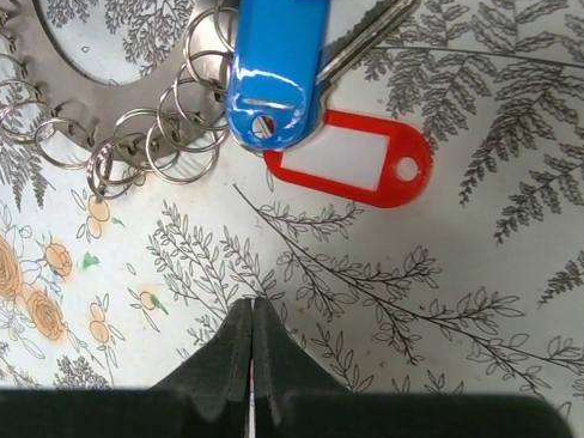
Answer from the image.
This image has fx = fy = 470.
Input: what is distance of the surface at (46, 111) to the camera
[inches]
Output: roughly 7.5 in
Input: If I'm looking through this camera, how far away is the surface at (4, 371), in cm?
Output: roughly 26.9 cm
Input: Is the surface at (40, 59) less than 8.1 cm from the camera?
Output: no
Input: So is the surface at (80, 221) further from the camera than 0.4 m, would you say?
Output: no
